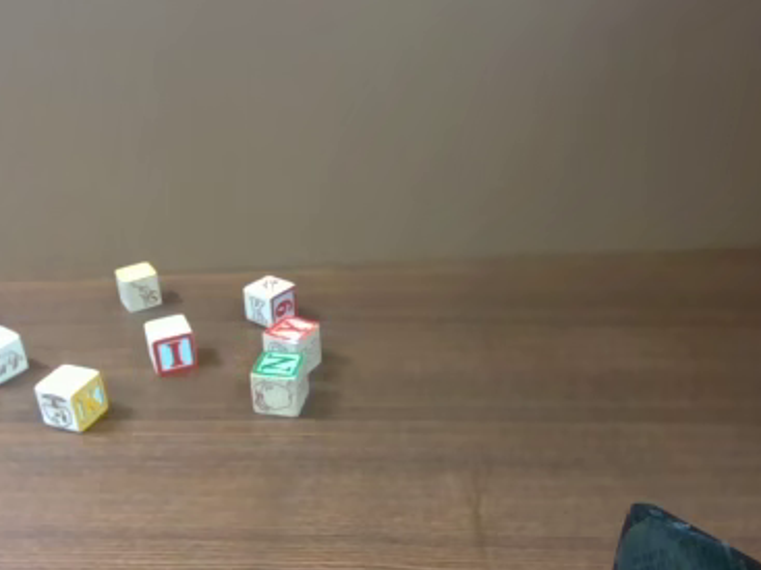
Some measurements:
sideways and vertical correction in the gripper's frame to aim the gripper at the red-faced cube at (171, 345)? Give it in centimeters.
It's 8.8 cm to the left and 16.2 cm down in the gripper's frame.
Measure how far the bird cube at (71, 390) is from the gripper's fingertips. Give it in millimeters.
I estimate 353 mm.
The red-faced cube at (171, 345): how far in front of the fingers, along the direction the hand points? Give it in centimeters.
34.4 cm from the fingertips.
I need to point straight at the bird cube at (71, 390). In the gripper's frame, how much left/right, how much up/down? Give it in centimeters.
To line the gripper up with the bird cube at (71, 390) in its own frame, it should move 13.9 cm to the left and 16.0 cm down.
